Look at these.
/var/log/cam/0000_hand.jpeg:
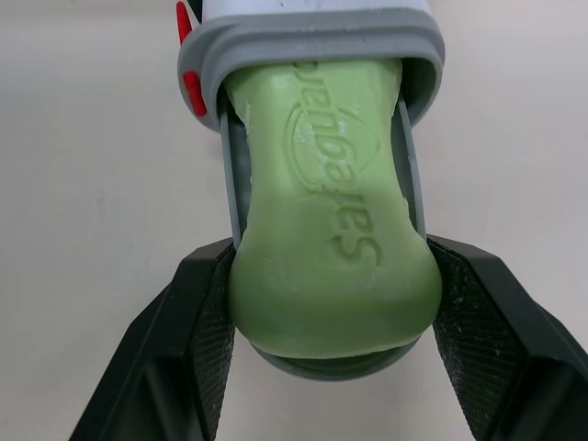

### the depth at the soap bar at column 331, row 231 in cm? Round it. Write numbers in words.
eight centimetres

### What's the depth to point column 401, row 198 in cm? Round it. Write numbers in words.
eight centimetres

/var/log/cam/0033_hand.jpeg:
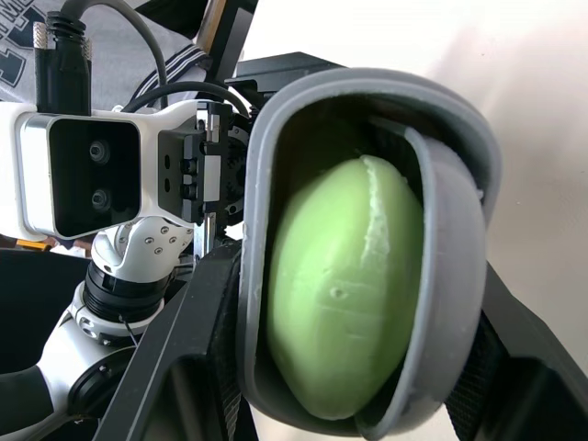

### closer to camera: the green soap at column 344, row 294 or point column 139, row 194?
the green soap at column 344, row 294

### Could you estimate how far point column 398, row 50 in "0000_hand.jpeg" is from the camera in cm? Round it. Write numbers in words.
eight centimetres

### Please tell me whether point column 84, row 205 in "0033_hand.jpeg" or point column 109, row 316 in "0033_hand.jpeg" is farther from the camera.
point column 109, row 316 in "0033_hand.jpeg"

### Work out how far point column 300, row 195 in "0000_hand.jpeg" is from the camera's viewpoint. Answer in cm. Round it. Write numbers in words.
eight centimetres

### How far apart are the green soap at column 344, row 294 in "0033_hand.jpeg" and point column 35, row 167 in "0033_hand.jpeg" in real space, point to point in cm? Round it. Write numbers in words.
eleven centimetres

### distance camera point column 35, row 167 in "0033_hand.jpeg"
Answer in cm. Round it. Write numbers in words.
eleven centimetres

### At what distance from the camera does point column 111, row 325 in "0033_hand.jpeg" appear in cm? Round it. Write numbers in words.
twenty-six centimetres

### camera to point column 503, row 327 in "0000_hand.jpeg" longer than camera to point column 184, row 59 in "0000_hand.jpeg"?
no

